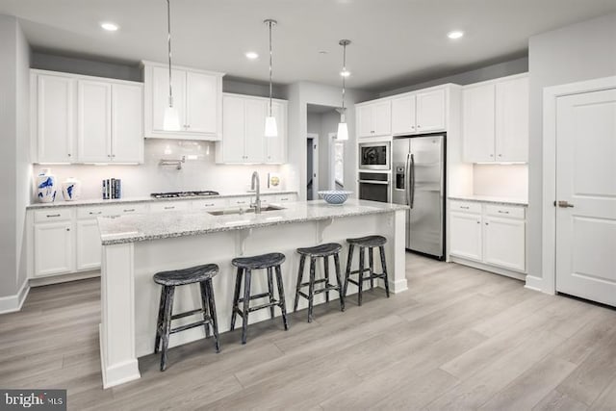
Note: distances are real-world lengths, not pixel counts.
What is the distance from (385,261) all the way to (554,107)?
230 cm

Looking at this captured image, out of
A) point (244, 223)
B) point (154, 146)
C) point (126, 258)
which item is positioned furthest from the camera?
point (154, 146)

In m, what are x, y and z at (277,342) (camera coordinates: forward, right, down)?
(2.78, -0.23, 1.04)

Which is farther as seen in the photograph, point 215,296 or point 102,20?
point 102,20

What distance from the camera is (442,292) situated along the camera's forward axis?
3859 millimetres

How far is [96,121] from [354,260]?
3.55 meters

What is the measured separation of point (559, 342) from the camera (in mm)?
2752

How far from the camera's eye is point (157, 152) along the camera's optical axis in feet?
17.2

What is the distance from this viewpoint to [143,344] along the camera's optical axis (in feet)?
8.51

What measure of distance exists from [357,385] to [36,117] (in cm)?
441

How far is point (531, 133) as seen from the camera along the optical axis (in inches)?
154

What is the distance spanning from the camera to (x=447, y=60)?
4.74m

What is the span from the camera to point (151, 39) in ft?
13.0

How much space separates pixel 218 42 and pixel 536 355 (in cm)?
416

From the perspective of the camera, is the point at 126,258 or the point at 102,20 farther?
the point at 102,20

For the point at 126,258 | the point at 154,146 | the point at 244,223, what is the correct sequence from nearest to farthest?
1. the point at 126,258
2. the point at 244,223
3. the point at 154,146

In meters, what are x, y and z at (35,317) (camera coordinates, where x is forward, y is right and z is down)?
(3.28, -2.46, 1.01)

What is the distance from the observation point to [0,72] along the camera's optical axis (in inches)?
132

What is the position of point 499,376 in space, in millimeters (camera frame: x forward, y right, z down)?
(2309, 1209, 1085)

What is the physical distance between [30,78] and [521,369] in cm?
540

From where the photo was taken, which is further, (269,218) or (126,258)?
(269,218)

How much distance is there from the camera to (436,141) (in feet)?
16.4

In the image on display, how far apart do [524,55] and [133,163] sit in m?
5.18
